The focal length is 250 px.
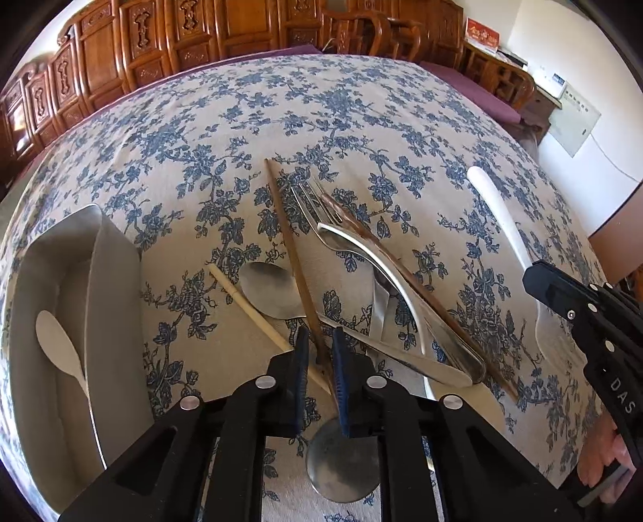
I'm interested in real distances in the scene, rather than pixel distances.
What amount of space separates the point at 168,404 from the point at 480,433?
15.4 centimetres

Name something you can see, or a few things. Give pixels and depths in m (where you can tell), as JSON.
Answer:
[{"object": "metal spoon", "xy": [273, 289], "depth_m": 0.146}, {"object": "brown chopstick", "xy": [289, 241], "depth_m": 0.164}, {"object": "metal fork", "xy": [318, 209], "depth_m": 0.178}, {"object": "grey organizer tray", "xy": [109, 281], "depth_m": 0.102}, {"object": "pale chopstick", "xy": [249, 309], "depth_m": 0.141}, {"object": "white spoon", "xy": [60, 345]}]

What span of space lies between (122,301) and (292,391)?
120mm

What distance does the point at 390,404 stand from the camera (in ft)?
0.215

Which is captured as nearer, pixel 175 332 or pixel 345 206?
pixel 175 332

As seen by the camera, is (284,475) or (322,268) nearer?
(284,475)

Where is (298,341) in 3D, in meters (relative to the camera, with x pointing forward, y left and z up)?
(0.109, 0.010, -0.031)

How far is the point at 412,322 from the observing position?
0.145 metres

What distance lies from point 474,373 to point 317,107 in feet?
1.026

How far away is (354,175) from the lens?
19.9 centimetres

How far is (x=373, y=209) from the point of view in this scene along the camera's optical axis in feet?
0.598

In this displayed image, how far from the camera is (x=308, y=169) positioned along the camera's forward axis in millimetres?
199

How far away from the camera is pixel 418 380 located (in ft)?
0.420

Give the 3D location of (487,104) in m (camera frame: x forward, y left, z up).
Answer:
(0.625, -0.649, 0.659)

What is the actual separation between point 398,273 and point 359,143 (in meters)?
0.154

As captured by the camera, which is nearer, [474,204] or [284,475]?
[284,475]

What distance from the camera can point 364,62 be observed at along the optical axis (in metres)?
0.385

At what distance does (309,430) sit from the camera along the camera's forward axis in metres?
0.114
